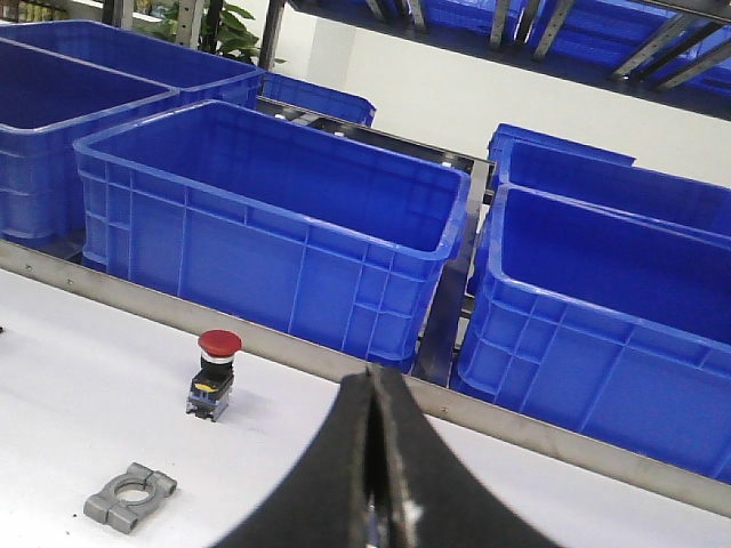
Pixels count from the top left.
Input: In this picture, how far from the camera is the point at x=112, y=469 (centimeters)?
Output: Roughly 44.4 cm from the viewpoint.
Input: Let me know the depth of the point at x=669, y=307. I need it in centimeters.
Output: Roughly 83.1 cm.
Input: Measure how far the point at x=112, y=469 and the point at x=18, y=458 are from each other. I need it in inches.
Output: About 2.7 in, straight-line.
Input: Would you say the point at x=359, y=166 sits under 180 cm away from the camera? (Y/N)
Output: Y
